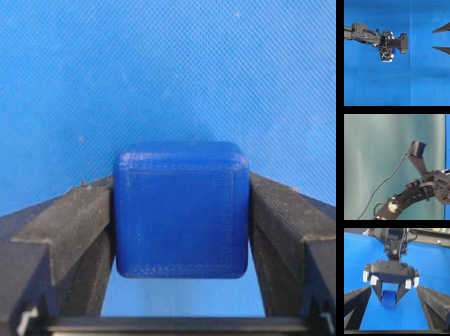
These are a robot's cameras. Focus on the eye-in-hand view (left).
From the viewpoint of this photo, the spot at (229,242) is 13.3 cm away.
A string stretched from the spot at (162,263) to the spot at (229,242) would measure 2.1 cm.
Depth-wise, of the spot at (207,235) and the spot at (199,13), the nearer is the spot at (207,235).
